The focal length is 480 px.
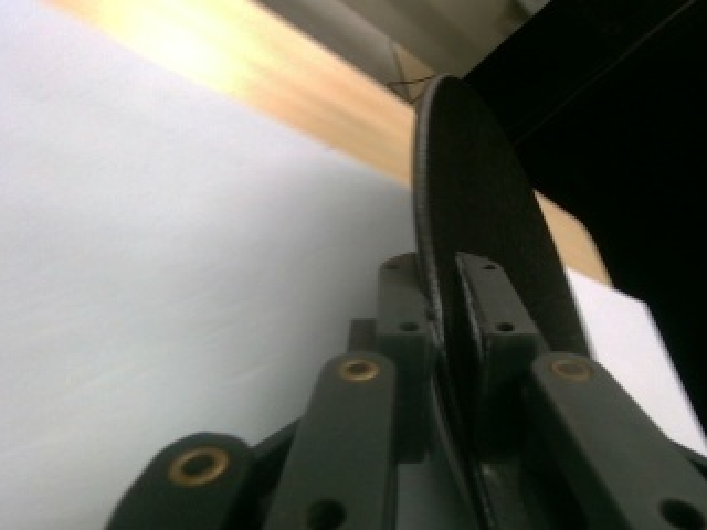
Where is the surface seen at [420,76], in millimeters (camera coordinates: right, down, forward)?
(279, -774, 1946)

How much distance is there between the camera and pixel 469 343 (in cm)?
8.5

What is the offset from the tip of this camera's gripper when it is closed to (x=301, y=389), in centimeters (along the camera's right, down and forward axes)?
(-3.2, 2.6, 1.7)

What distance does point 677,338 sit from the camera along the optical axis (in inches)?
36.69

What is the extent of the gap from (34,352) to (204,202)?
5.7cm

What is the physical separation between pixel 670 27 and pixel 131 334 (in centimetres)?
140.4

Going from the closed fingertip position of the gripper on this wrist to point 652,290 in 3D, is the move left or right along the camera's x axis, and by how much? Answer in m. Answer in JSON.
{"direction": "right", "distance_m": 0.633}

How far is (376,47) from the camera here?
1.73m

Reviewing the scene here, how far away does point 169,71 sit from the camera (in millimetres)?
146

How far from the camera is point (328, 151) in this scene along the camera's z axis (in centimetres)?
18.8

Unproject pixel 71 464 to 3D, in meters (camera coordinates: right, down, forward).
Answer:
(-0.049, 0.035, 0.088)

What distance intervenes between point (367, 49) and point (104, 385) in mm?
1820

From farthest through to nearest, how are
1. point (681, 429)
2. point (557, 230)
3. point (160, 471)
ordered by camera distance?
1. point (557, 230)
2. point (681, 429)
3. point (160, 471)

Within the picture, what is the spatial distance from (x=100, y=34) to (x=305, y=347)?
0.333 feet

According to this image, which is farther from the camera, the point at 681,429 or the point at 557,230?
the point at 557,230

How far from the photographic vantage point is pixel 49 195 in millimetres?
106

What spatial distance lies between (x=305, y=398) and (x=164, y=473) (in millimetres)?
73

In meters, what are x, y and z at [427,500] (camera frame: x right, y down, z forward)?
(0.020, 0.063, 0.126)

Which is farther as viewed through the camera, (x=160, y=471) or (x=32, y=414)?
(x=32, y=414)

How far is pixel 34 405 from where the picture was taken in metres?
0.09

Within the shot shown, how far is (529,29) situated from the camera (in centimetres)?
117.1

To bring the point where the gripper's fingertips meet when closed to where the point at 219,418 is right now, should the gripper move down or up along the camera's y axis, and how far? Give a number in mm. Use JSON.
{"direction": "down", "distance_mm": 27}

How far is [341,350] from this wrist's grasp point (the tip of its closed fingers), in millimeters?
44

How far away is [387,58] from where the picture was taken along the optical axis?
1796mm

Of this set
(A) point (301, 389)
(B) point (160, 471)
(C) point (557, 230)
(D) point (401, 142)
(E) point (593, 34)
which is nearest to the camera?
(B) point (160, 471)

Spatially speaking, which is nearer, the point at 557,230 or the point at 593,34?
the point at 557,230

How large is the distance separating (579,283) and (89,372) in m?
0.34
